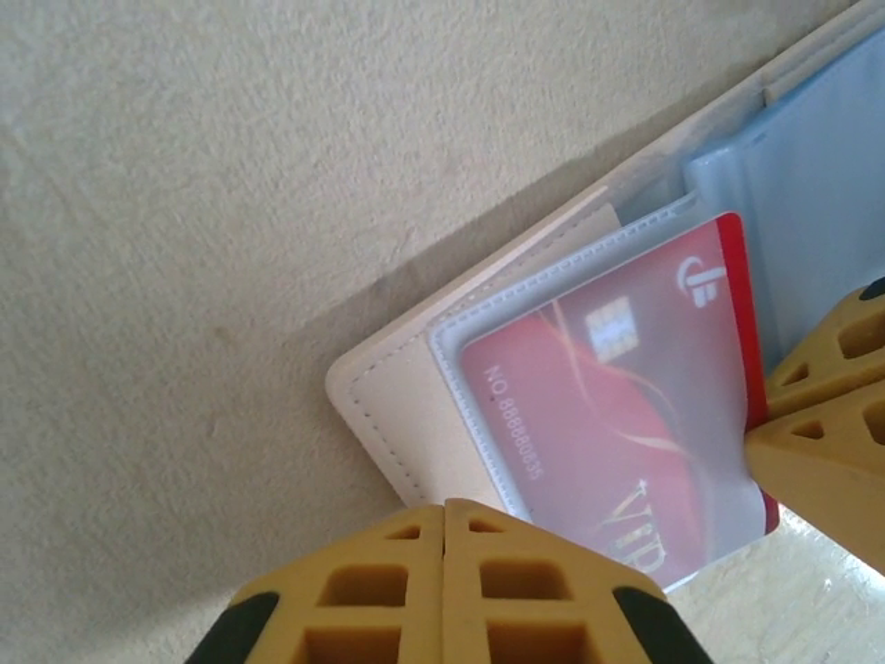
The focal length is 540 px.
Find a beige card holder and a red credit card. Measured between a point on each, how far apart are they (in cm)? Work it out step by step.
Beige card holder: at (389, 388), depth ≈ 9.0 cm
Red credit card: at (613, 393), depth ≈ 10.3 cm
Gap across the image ≈ 4.2 cm
Depth gap = 10.3 − 9.0 = 1.3 cm
Total distance = √(gap across the image² + depth gap²) = √(4.2² + 1.3²) = 4.4 cm
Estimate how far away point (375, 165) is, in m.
0.082
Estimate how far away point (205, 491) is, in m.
0.085
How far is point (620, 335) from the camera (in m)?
0.100
